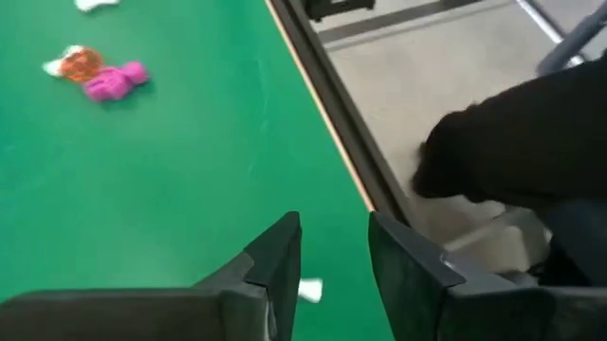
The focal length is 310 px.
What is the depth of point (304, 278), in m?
0.157
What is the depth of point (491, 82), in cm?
126.5
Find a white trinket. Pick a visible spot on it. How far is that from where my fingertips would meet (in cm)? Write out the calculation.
Where the fingertips would meet: pixel (334, 227), depth: about 11.0 cm
White trinket: pixel (310, 288), depth: about 15.2 cm
Ahead = object depth - fingertip depth = 15.2 - 11.0 = 4.2 cm
Right of the fingertips: about -0.8 cm
Down from the fingertips: about 3.8 cm
Distance = sqrt(ahead^2 + right^2 + down^2) = sqrt(4.2^2 + (-0.8)^2 + 3.8^2) = 5.7 cm
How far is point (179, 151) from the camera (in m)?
0.176
